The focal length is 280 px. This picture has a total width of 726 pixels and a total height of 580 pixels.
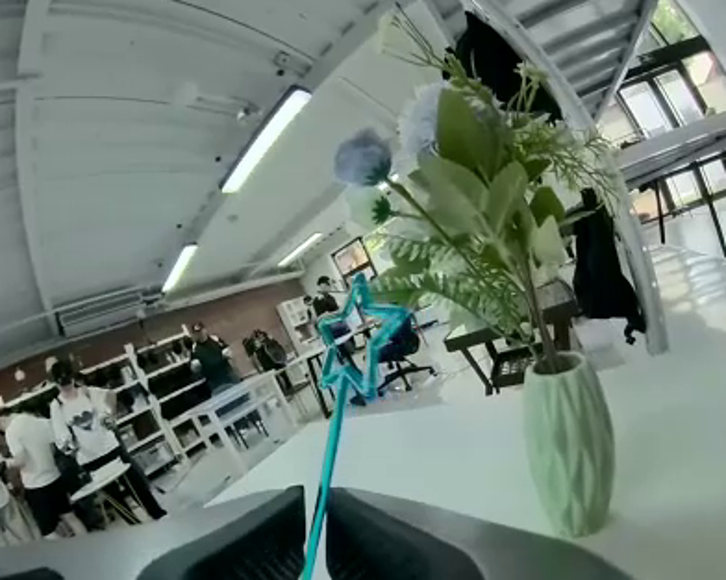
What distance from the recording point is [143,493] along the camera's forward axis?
163.5cm

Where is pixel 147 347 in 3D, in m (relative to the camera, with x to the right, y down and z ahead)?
(-3.533, 0.831, 3.713)

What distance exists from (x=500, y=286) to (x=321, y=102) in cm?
331.7

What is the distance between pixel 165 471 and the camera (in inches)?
117.36

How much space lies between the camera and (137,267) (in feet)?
11.46

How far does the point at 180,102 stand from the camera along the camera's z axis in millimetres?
1520

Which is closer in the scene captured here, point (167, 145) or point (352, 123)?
point (167, 145)

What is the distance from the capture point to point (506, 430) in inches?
12.30

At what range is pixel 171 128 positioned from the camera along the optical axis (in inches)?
77.96

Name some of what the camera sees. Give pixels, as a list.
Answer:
- stick [334, 406]

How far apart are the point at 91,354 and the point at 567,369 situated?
17.725ft

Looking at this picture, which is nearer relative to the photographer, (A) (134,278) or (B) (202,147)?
(B) (202,147)

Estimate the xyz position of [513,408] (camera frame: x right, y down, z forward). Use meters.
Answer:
(0.218, 0.156, 0.358)

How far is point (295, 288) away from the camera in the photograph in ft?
19.26

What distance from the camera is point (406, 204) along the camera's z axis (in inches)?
7.06

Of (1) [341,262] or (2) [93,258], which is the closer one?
(2) [93,258]

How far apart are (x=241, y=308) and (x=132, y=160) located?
3.48m

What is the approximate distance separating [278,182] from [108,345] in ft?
12.48
